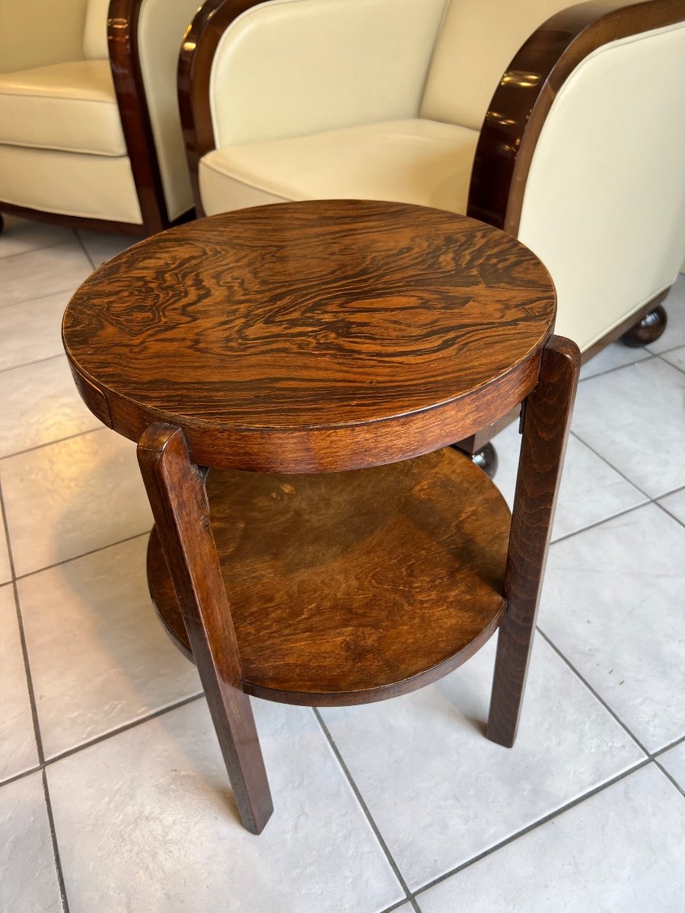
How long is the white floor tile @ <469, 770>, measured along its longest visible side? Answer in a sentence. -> Lengthwise, the white floor tile @ <469, 770> comes in at around 34 cm.
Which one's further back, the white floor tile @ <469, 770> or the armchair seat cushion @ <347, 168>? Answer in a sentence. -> Between the white floor tile @ <469, 770> and the armchair seat cushion @ <347, 168>, the greater distance from the camera belongs to the armchair seat cushion.
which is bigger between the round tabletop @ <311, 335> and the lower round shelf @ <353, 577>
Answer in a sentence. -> Of the round tabletop @ <311, 335> and the lower round shelf @ <353, 577>, the object with the longer maximum extent is the round tabletop.
